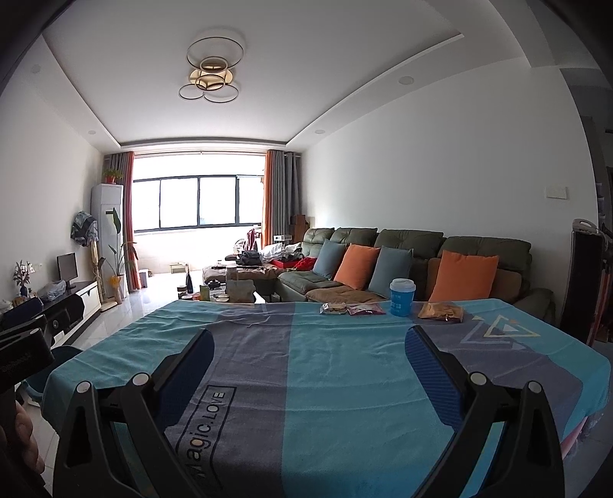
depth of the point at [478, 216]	1.38 meters
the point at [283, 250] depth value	3.33 meters
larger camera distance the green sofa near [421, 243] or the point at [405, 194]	the point at [405, 194]
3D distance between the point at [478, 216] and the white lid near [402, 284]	1.43 meters
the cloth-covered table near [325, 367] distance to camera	0.31 meters
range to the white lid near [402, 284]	0.49 meters
